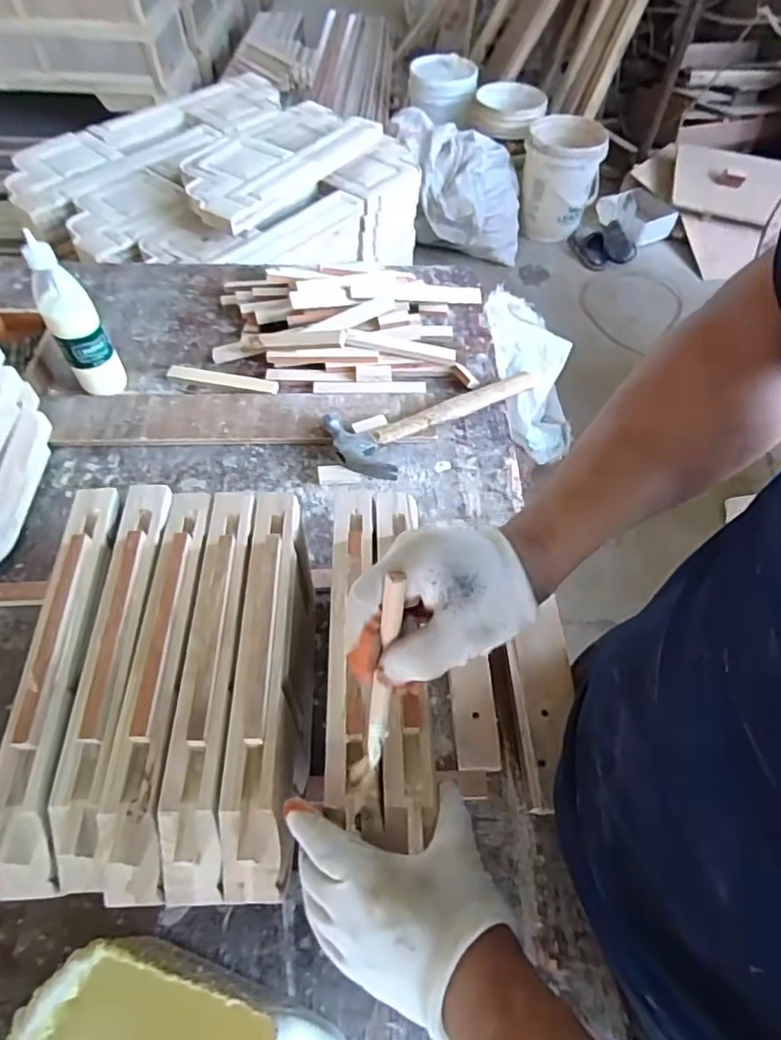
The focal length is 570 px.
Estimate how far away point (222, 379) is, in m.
0.878
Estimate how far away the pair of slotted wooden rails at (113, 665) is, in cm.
46.3
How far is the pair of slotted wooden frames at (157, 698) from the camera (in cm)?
45.3
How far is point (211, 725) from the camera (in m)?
0.436
